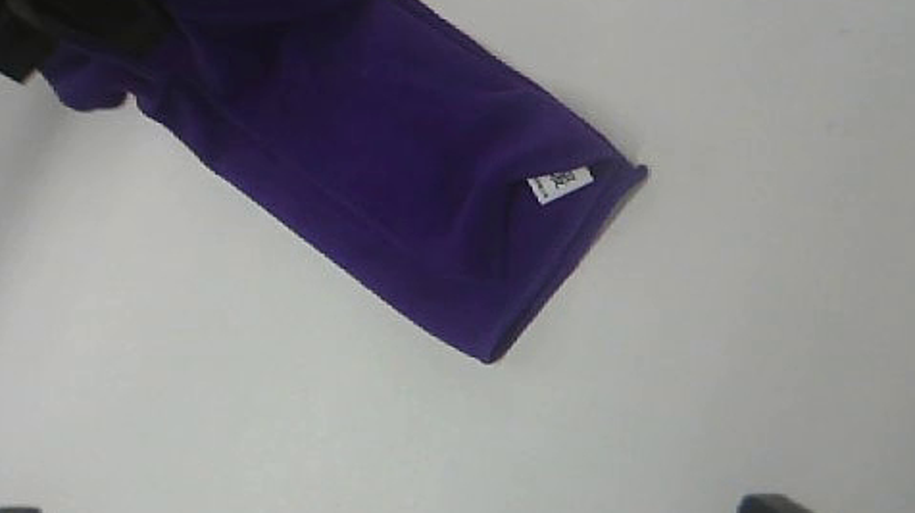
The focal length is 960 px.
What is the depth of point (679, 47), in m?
0.411
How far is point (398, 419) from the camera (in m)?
0.434
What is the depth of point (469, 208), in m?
0.410
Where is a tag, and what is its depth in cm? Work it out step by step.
Location: (550, 187)
Endpoints: (535, 193), (589, 169)
Apparent size = √((589 - 535)² + (193 - 169)²) = 59 px
True size ≈ 2.4 cm
Distance from the camera = focal length × true size / apparent size = 960 × 2.4 / 59 = 39.1 cm
